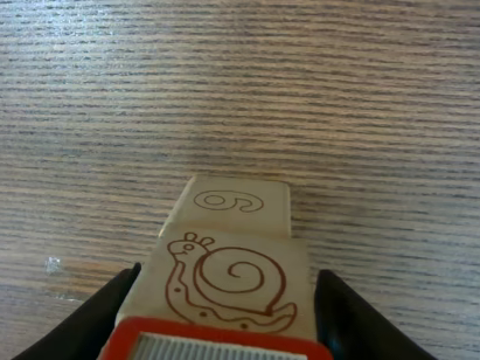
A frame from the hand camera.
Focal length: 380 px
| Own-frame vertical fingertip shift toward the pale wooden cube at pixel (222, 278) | Up |
